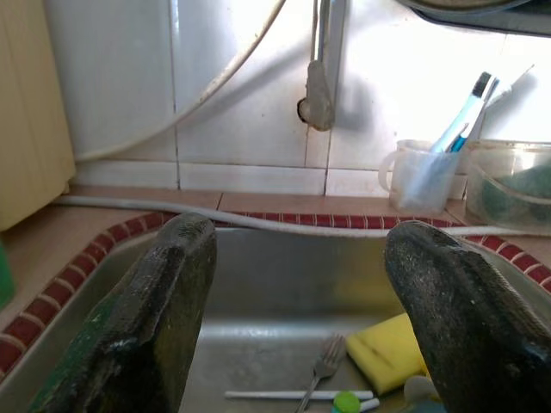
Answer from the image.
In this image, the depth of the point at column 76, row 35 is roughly thirty-eight centimetres.
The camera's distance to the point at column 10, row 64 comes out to twenty-nine centimetres.
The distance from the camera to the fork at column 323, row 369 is thirty-nine centimetres.
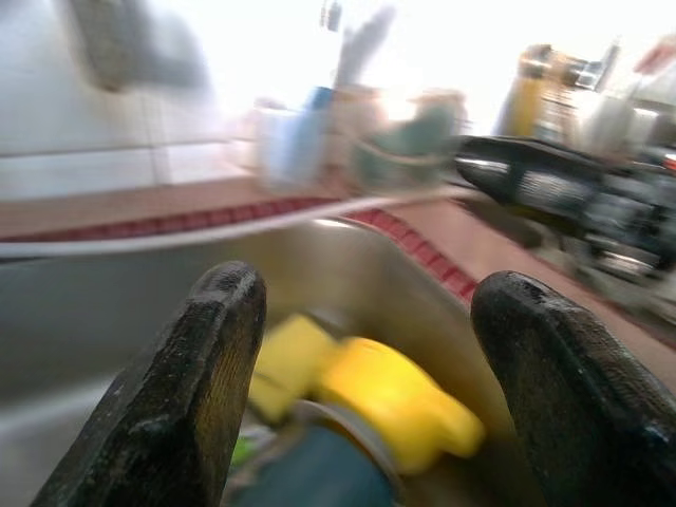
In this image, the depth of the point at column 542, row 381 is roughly seven centimetres.
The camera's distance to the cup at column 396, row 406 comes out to twenty-eight centimetres.
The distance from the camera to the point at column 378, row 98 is thirty-four centimetres.
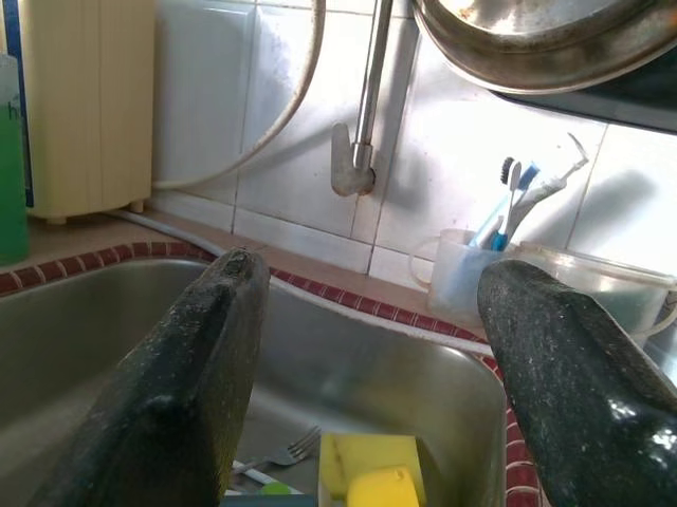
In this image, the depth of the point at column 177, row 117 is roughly fifty-five centimetres.
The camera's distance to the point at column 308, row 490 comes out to thirty-eight centimetres.
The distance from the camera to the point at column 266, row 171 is fifty-two centimetres.
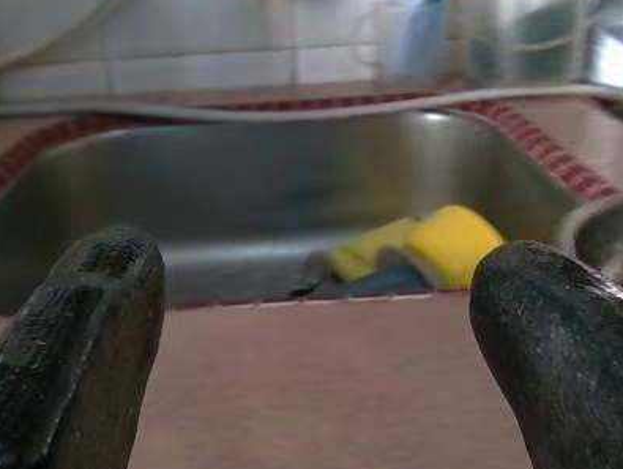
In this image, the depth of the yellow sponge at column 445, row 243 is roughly forty-seven centimetres.
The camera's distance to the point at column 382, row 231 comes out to sixty-one centimetres.
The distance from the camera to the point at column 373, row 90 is sixty-one centimetres.
